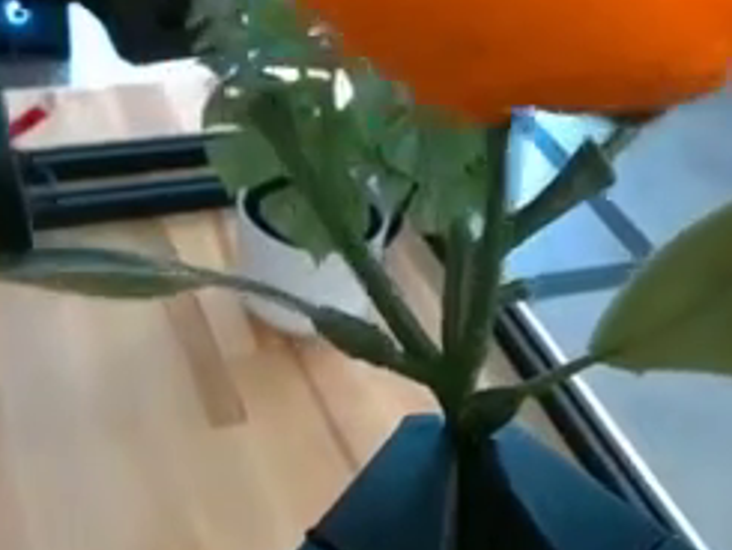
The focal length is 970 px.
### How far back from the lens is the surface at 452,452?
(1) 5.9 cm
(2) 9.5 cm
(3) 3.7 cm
2

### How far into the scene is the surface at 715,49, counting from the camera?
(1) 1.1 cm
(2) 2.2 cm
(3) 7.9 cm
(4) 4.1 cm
3

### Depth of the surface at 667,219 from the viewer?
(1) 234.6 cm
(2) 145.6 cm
1

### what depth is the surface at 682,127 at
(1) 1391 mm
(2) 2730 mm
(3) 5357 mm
2

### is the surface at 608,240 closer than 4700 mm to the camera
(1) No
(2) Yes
2

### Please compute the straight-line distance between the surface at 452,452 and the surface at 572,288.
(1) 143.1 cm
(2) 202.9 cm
2

